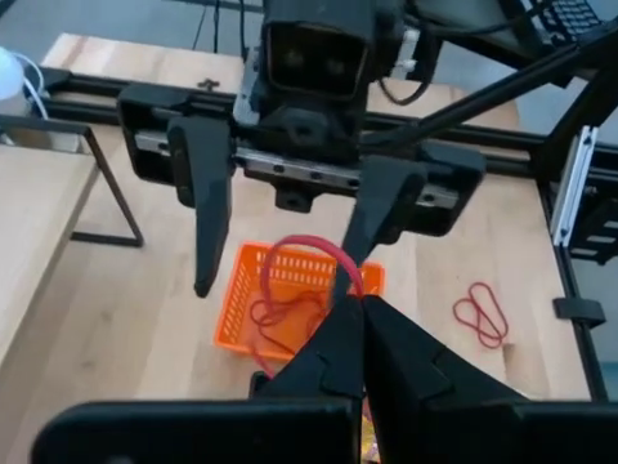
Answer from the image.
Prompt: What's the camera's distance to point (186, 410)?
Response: 35 mm

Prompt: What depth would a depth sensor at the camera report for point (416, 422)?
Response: 62 mm

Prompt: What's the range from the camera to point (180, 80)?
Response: 636 mm

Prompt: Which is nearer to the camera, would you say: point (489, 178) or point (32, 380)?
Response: point (32, 380)

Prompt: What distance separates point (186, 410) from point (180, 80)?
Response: 673 mm

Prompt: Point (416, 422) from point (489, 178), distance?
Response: 591 mm

